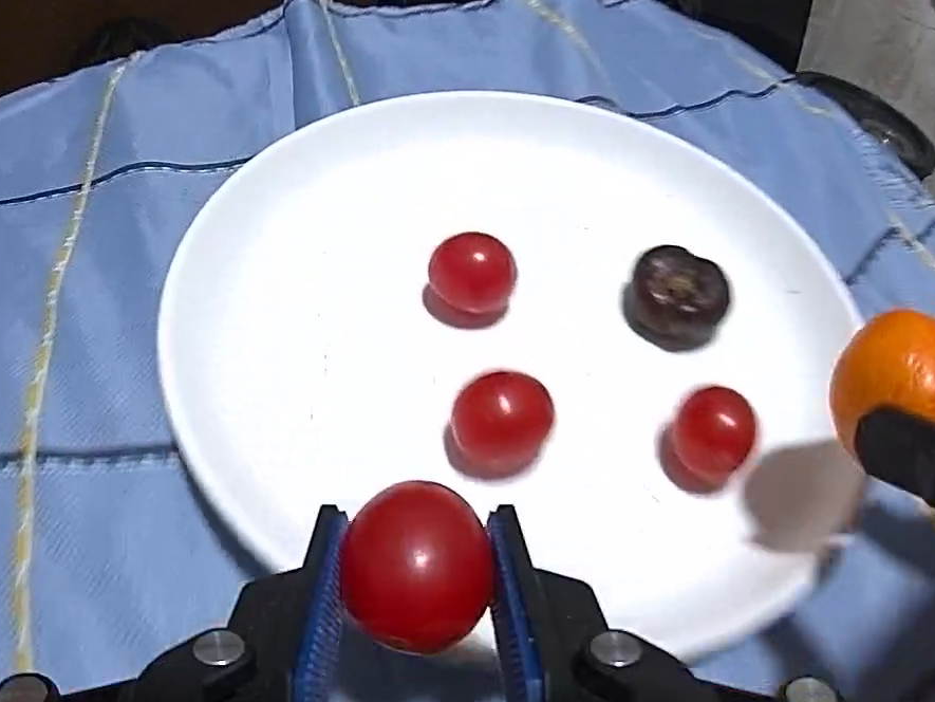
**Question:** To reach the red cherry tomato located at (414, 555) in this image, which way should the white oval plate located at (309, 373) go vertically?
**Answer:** Down

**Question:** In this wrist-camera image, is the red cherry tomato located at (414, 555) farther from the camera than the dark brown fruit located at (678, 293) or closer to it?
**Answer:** Closer

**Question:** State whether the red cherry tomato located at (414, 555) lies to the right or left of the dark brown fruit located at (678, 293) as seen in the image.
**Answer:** Left

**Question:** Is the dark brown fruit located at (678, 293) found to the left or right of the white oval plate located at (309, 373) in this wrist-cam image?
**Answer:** Right

